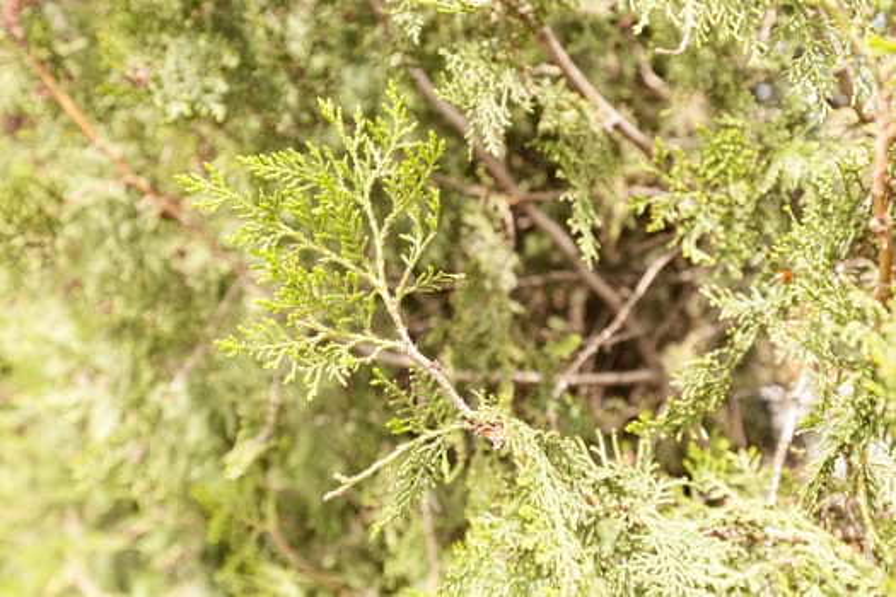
The estimated distance from the brown dried twig at (883, 183) to the thuja branch at (593, 92) is 15 cm.
Of pixel (168, 316) and the thuja branch at (593, 92), the one nearer the lens is the thuja branch at (593, 92).
The depth of the thin brown branch at (524, 376) is 52 cm.
